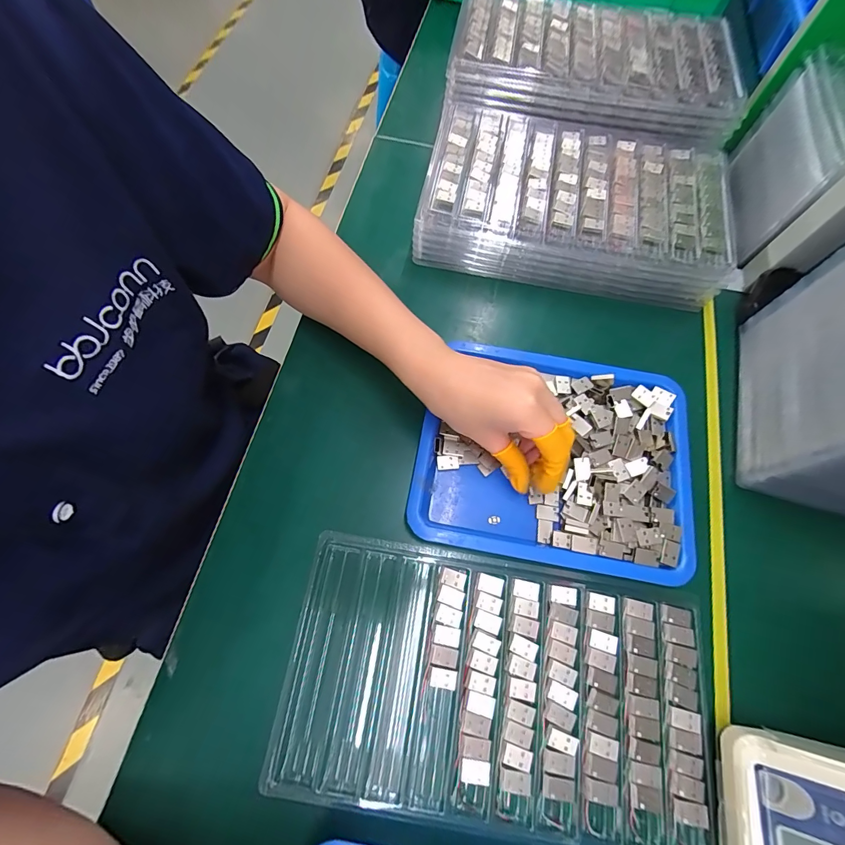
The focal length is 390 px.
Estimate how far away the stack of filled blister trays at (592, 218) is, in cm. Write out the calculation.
Opposite edges: (423, 184), (733, 243)
Real span ≈ 32.7 cm
Span in the image = √((733 - 423)² + (243 - 184)²) = 316 px
Depth = focal length × real span / span in the image = 390 × 32.7 / 316 = 40.4 cm
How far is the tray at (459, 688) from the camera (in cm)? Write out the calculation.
Opposite edges: (287, 665), (709, 743)
Real span ≈ 30.3 cm
Span in the image = √((709 - 287)² + (743 - 665)²) = 429 px
Depth = focal length × real span / span in the image = 390 × 30.3 / 429 = 27.5 cm
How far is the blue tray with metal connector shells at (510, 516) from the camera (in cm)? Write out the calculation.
Opposite edges: (419, 438), (692, 485)
Real span ≈ 23.0 cm
Span in the image = √((692 - 419)² + (485 - 438)²) = 277 px
Depth = focal length × real span / span in the image = 390 × 23.0 / 277 = 32.4 cm
